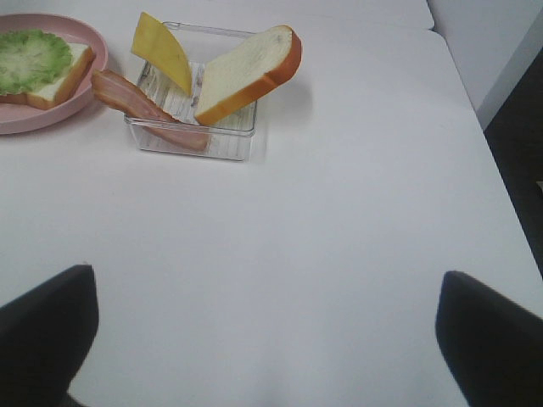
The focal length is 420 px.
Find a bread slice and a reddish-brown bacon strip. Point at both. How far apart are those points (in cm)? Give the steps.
Bread slice: pixel (266, 59), depth ≈ 44.4 cm
Reddish-brown bacon strip: pixel (121, 95), depth ≈ 41.7 cm
Difference across the image ≈ 14.8 cm
Depth difference = 44.4 − 41.7 = 2.7 cm
Straight-line distance = √(difference across the image² + depth difference²) = √(14.8² + 2.7²) = 15.0 cm
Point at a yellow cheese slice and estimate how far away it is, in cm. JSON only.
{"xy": [155, 44], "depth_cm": 49.1}
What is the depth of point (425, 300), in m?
0.37
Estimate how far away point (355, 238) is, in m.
0.41
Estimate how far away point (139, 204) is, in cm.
41.3
